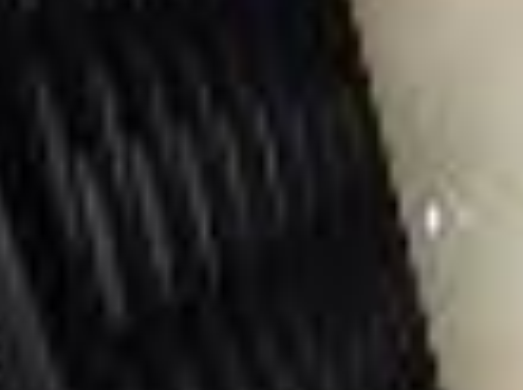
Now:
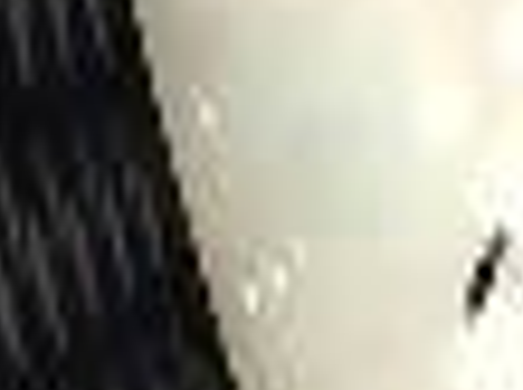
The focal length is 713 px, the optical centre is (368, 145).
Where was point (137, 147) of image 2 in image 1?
[384, 257]
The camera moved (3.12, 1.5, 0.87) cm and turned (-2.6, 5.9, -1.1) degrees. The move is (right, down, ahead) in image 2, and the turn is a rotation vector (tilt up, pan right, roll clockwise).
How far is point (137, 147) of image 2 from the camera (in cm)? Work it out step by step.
Same point in image 1: (384, 257)
Lens distortion: too large to triangulate
Depth by eye: about 12.9 cm
